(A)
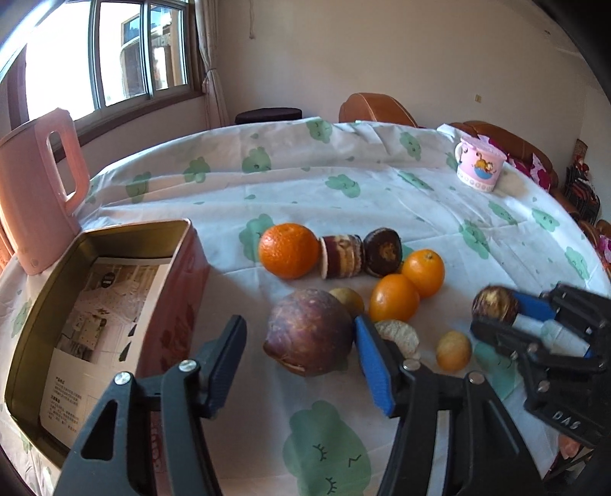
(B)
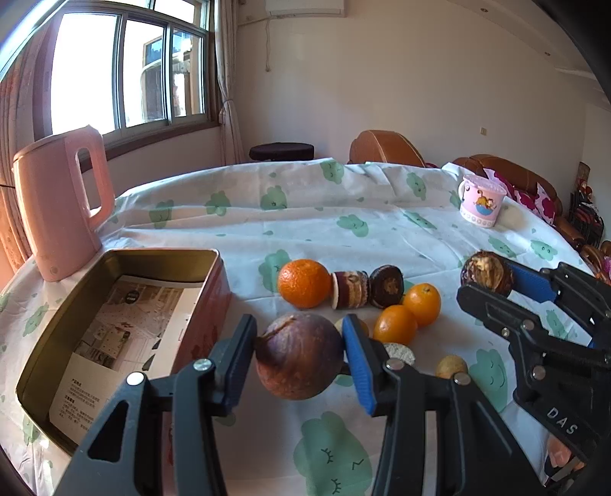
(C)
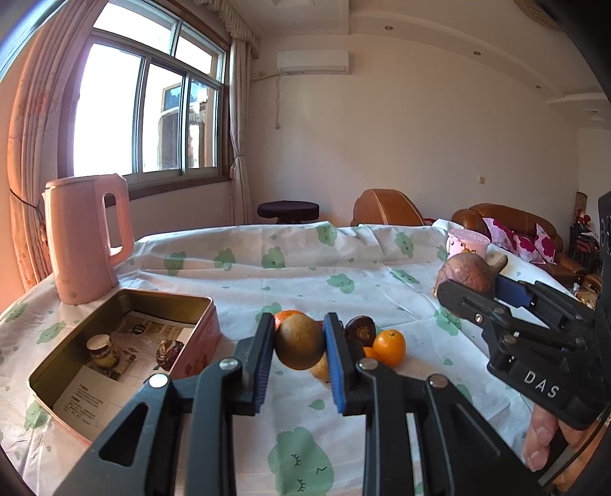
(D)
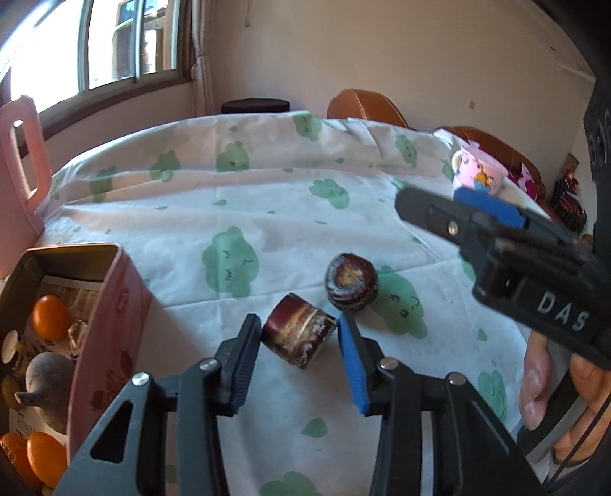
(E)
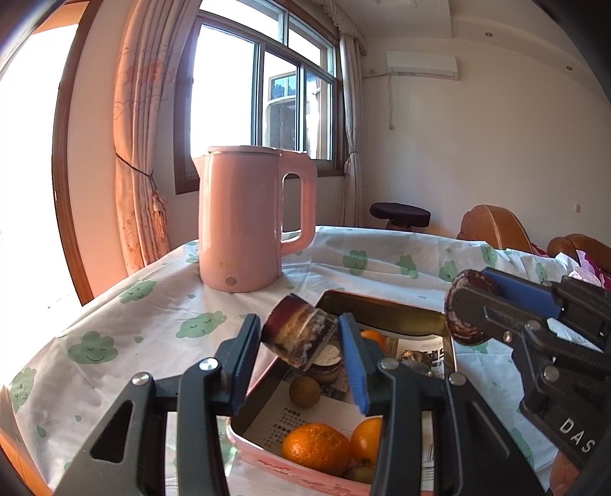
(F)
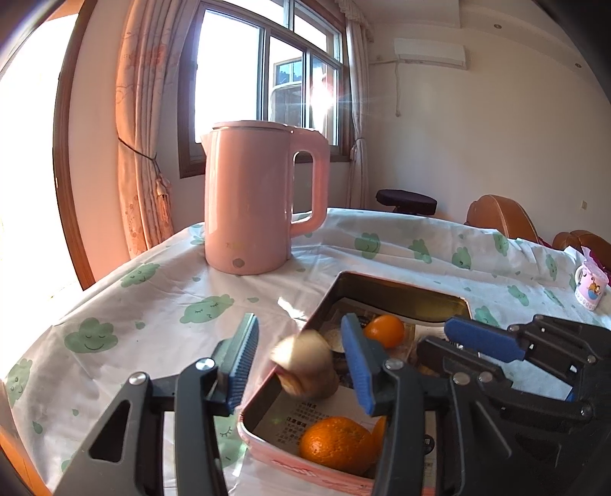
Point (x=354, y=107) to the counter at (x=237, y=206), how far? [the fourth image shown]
approx. 1322 mm

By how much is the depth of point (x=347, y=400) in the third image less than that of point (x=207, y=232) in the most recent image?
260 mm

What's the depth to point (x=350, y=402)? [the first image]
approx. 115 mm

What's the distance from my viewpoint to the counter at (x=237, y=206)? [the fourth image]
approx. 227 mm

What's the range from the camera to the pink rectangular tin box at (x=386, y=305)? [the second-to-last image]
approx. 250 mm

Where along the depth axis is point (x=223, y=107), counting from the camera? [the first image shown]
approx. 1822 mm

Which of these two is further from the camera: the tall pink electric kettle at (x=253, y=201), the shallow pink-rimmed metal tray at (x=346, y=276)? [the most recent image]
the tall pink electric kettle

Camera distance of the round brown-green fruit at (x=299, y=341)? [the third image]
approx. 103 mm

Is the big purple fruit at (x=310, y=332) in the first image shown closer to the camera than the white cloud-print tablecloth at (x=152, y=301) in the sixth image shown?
yep

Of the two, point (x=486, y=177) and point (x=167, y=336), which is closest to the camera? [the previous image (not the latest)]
point (x=167, y=336)

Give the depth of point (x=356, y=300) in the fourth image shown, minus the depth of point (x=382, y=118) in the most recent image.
-1954 mm

